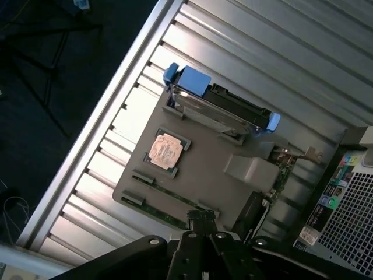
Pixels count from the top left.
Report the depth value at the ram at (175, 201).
about 36 centimetres

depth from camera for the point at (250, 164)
about 23 centimetres

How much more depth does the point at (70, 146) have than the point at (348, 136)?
about 83 centimetres

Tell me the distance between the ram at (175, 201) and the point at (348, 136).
about 28 centimetres

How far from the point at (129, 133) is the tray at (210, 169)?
about 14 centimetres

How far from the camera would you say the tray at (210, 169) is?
about 36 centimetres

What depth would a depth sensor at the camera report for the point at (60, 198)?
about 37 centimetres

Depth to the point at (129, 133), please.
about 37 centimetres

